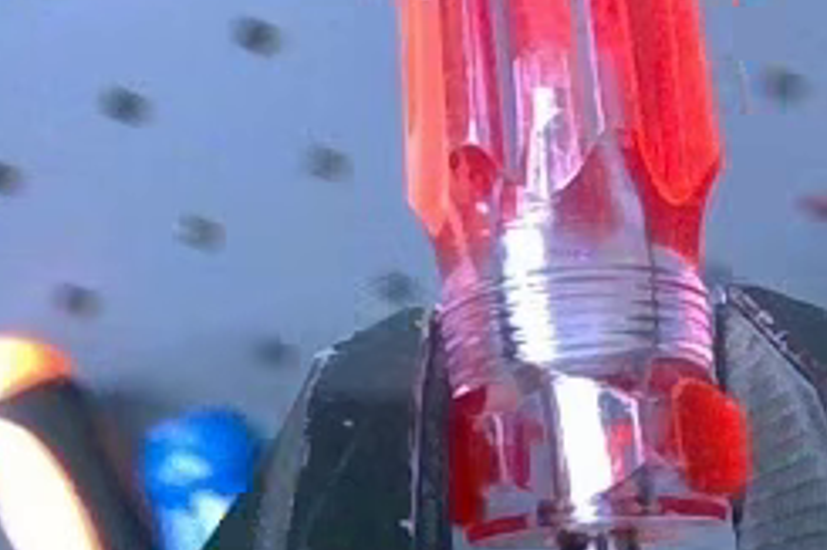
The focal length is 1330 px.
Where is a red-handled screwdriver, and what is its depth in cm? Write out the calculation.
Pixel: (555, 69)
Endpoints: (440, 271), (699, 247)
Span in the image = sqrt((699 - 440)^2 + (271 - 247)^2) = 260 px
Real span ≈ 2.0 cm
Depth = focal length * real span / span in the image = 1330 * 2.0 / 260 = 10.2 cm
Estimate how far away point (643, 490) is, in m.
0.09
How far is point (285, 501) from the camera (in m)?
0.07
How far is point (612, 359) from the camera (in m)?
0.09
